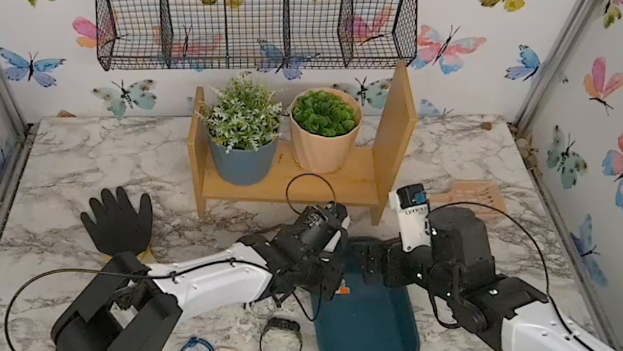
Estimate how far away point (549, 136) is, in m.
1.167
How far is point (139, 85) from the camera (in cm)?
120.2
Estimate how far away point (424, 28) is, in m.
1.095
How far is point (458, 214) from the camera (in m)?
0.664
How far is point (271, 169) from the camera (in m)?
1.048
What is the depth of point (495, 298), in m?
0.607
